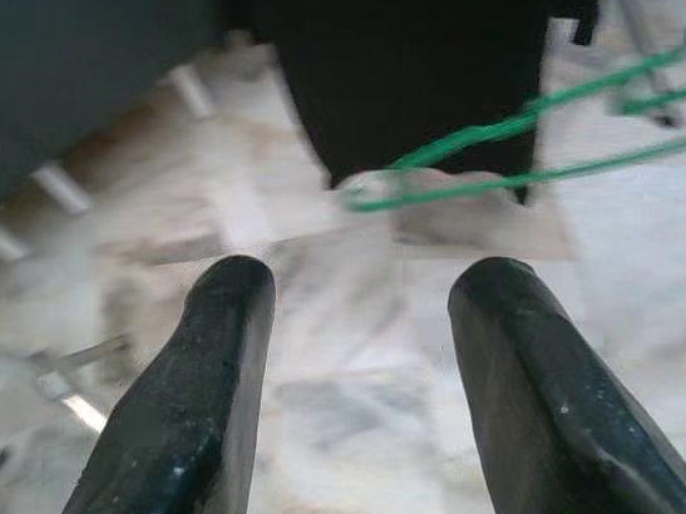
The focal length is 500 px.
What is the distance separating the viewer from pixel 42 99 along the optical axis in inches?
36.35

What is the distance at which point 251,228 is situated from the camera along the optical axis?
1091 millimetres

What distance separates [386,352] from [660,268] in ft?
1.540

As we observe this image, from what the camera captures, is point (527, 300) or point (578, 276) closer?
point (527, 300)

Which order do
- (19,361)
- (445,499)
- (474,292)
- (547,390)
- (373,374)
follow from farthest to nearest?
1. (373,374)
2. (445,499)
3. (19,361)
4. (474,292)
5. (547,390)

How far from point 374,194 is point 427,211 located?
0.390 feet

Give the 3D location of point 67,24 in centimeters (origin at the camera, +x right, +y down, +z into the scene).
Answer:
(-49.4, -41.6, 88.8)

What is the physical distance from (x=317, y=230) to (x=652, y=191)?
2.011 ft

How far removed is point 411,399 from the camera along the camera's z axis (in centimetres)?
81.9

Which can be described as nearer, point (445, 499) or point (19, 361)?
point (19, 361)

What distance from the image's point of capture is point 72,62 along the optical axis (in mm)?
923

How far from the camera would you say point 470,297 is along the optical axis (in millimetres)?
96

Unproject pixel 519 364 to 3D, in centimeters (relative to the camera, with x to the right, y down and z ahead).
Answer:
(2.5, 1.5, 7.2)

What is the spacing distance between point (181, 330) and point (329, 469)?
0.794 m

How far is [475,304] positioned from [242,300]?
42mm

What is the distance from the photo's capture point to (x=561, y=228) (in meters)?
0.908

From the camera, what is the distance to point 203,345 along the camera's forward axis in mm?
67

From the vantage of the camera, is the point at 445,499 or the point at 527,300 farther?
the point at 445,499

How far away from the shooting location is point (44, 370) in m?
0.622

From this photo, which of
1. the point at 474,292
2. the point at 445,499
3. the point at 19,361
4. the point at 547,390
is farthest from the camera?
the point at 445,499

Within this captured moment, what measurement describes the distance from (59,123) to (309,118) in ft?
1.761

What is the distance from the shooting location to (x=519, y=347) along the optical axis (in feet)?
0.241

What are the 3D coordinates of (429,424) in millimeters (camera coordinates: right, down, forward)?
(136, 263, 794)
